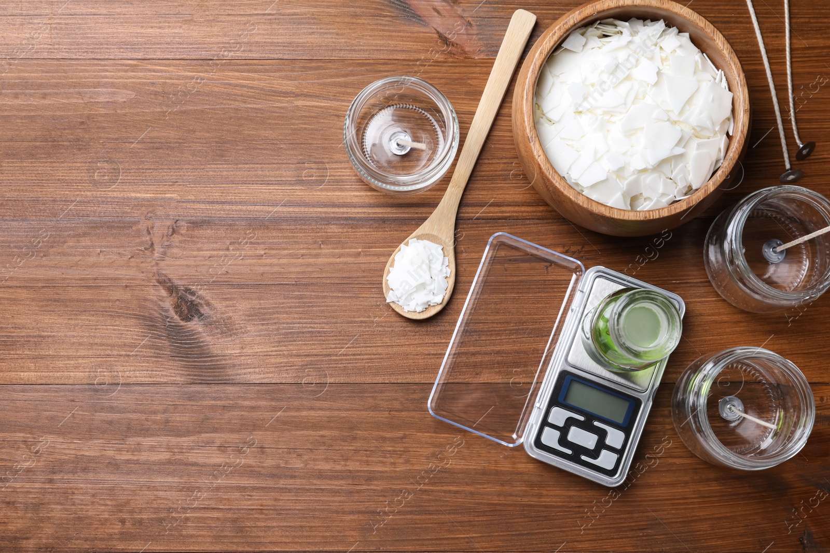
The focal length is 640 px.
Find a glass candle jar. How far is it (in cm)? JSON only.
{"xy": [743, 408], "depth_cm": 38.9}
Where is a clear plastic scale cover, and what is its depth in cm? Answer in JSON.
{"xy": [506, 338], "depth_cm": 39.9}
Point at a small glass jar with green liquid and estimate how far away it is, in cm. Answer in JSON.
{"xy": [632, 329], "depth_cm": 34.2}
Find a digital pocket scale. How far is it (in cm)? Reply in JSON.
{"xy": [543, 364], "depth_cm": 39.9}
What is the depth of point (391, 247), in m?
0.40
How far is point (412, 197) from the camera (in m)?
0.40
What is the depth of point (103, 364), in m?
0.40
